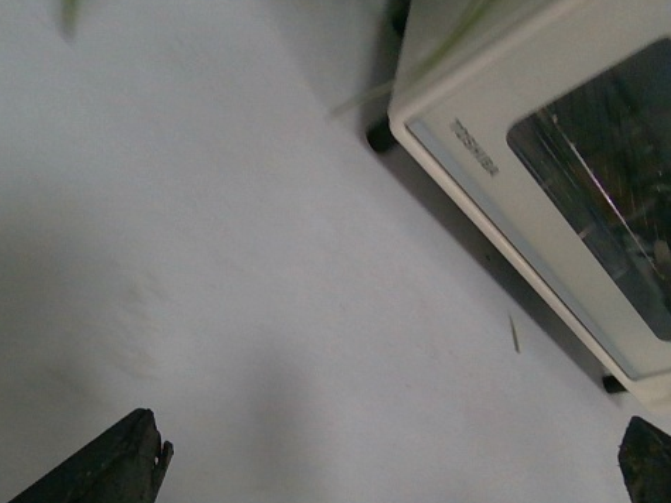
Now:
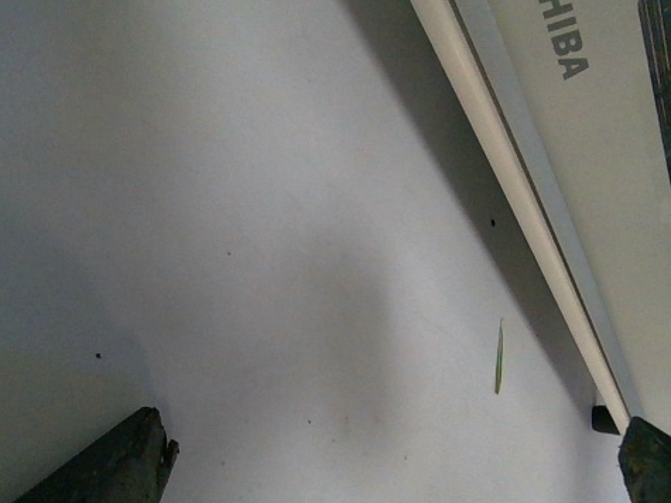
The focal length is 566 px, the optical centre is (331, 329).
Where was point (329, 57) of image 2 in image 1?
[386, 192]
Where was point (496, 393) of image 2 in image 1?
[518, 352]
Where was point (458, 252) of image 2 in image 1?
[471, 273]
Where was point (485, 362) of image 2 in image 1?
[505, 334]
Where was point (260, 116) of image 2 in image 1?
[369, 220]
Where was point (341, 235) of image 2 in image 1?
[411, 266]
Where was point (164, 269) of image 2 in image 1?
[354, 279]
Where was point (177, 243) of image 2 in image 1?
[355, 270]
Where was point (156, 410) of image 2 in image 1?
on the gripper
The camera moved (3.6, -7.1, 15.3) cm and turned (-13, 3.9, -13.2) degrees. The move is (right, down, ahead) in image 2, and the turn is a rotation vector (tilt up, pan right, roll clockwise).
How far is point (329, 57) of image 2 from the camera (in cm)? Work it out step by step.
Match in image 1: (386, 192)
Lens distortion: small
Corrected for the turn = (386, 192) rotated by (13, -3.9, 13.2) degrees = (398, 62)
Shift in x = 398 − 329 = 69 px
Pixels from centre = 398 − 331 = 67 px
Depth = (focal length × move right − pixels from centre × move ahead) ÷ shift = (566 × 3.6 − 67 × 15.3) ÷ 69 = (2037.6 − 1025.1) ÷ 69 = 1012.5 ÷ 69 = 14.7 cm
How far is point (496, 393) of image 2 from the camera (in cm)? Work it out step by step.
Match in image 1: (518, 352)
Lens distortion: small
Corrected for the turn = (518, 352) rotated by (13, -3.9, 13.2) degrees = (482, 262)
Shift in y = 262 − 393 = -131 px
Pixels from centre = 262 − 329 = -67 px
Depth = (focal length × move down − pixels from centre × move ahead) ÷ shift = (566 × (-7.1) − (-67) × 15.3) ÷ (-131) = (-4018.6 − (-1025.1)) ÷ (-131) = -2993.5 ÷ (-131) = 22.9 cm
